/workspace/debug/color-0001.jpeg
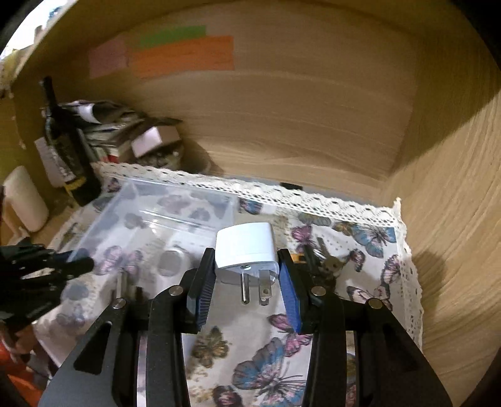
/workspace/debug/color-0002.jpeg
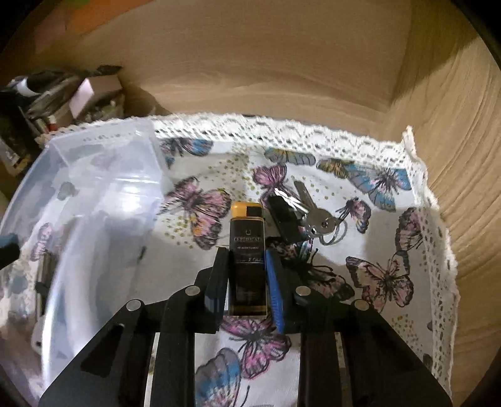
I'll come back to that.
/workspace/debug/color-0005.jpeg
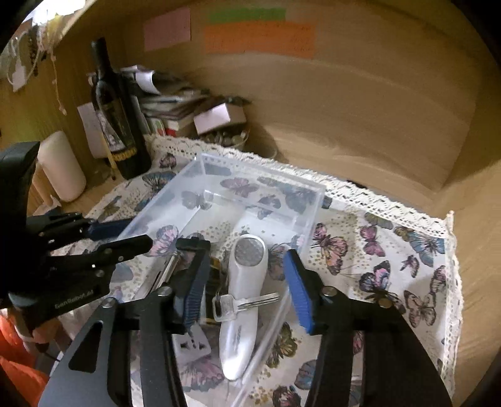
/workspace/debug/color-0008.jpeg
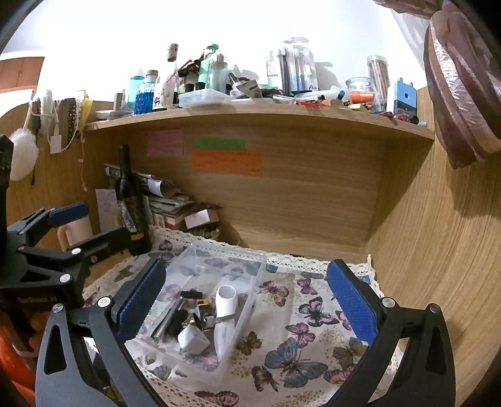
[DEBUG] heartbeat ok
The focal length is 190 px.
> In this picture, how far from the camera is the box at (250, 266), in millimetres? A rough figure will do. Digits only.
434
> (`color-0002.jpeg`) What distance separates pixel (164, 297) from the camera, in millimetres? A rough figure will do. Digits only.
119
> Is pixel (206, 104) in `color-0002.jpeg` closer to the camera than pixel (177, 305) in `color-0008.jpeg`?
Yes
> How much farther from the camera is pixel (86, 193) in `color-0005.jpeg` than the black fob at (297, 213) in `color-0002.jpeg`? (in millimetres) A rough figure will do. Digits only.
164
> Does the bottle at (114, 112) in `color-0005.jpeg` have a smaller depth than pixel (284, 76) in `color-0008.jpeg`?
Yes
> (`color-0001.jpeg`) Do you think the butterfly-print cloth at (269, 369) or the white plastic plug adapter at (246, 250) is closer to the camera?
white plastic plug adapter
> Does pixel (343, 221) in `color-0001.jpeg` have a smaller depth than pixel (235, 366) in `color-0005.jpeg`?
No
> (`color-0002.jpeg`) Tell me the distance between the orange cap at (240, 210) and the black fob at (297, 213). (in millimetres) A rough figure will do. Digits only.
57
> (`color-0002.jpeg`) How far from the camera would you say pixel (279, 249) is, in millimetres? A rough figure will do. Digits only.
142
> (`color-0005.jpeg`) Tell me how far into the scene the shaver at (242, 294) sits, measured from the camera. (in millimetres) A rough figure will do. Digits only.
163
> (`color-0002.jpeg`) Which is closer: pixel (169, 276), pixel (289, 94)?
pixel (169, 276)
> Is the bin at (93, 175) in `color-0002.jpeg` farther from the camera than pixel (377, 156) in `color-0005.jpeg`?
No
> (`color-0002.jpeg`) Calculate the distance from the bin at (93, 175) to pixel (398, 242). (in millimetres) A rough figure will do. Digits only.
345
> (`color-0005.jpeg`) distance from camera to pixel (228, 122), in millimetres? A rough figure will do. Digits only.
301
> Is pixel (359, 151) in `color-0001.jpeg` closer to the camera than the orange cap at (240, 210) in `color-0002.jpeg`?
No
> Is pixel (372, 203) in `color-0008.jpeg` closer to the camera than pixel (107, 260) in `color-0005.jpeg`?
No
